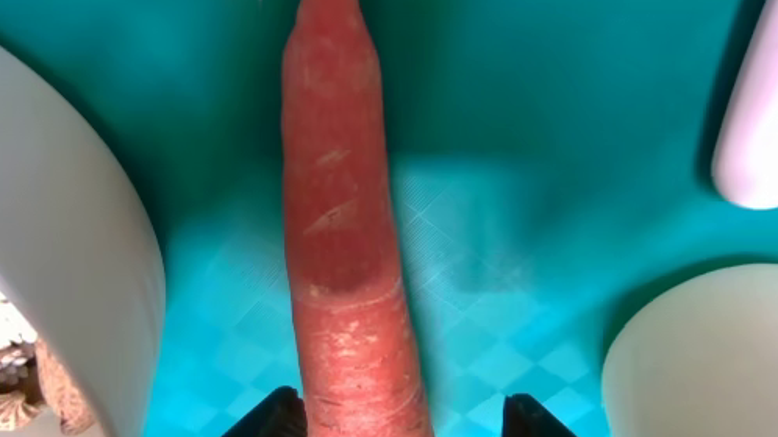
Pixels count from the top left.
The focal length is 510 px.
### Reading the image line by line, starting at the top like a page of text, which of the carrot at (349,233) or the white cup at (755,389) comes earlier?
The carrot

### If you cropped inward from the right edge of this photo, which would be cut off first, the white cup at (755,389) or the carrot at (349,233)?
The white cup

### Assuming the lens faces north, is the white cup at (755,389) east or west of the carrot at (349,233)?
East

